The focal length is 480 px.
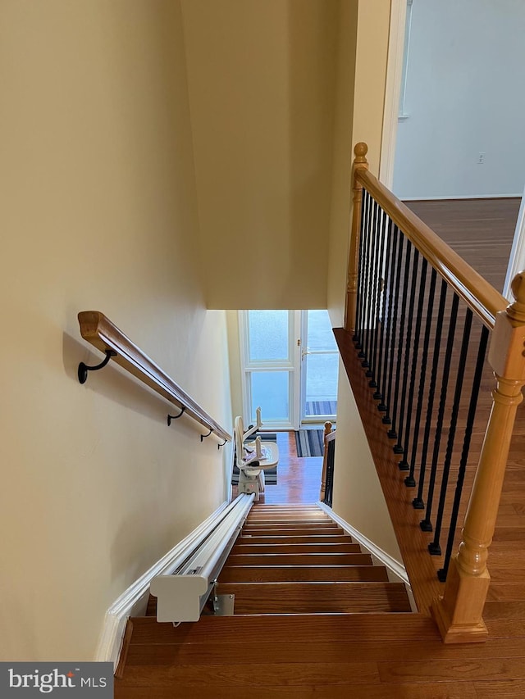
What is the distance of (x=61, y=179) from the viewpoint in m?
1.25

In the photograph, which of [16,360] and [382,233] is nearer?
[16,360]

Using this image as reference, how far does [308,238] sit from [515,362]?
3.02 meters

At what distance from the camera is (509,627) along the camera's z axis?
1409mm

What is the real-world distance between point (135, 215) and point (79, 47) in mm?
680

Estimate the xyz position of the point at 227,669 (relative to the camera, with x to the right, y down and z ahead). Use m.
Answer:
(-0.10, 0.89, 1.34)

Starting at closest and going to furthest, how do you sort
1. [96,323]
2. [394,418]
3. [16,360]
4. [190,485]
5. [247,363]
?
[16,360]
[96,323]
[394,418]
[190,485]
[247,363]

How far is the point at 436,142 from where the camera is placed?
535 cm

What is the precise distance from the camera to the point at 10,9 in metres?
1.00

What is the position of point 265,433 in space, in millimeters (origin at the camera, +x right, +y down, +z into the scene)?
(45, 1325, 7562)

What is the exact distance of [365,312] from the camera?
286cm

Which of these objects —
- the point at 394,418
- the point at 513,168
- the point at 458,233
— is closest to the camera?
the point at 394,418

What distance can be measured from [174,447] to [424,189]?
4401 millimetres

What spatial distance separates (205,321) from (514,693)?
11.4ft

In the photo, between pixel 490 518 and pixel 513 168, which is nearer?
pixel 490 518

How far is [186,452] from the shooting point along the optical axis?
304cm

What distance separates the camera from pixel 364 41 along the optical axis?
2.53 m

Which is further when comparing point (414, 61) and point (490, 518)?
point (414, 61)

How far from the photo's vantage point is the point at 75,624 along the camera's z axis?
1.21m

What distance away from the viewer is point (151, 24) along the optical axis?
235 cm

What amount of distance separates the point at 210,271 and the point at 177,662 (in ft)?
10.2

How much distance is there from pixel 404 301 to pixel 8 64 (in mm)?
1535

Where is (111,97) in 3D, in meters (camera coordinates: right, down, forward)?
(-0.54, -0.90, 1.73)
